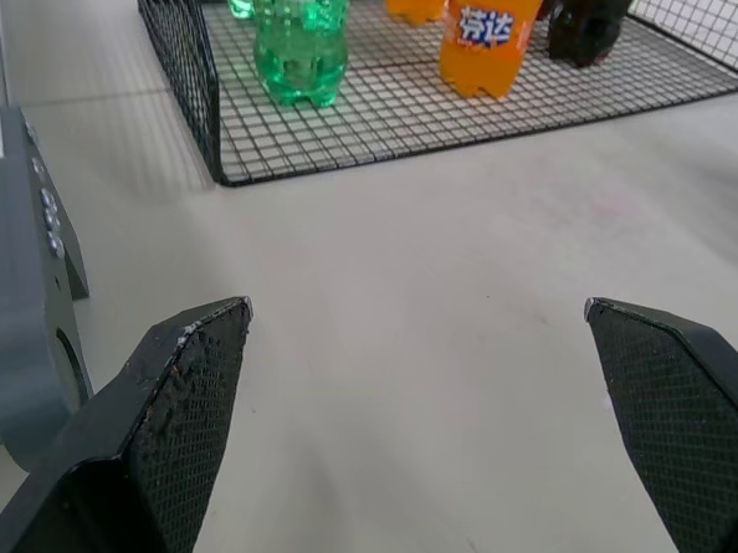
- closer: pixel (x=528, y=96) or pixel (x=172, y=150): pixel (x=172, y=150)
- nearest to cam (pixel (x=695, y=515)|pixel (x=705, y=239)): pixel (x=695, y=515)
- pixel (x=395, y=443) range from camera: 16.9 cm
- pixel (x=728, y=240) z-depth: 27.6 cm
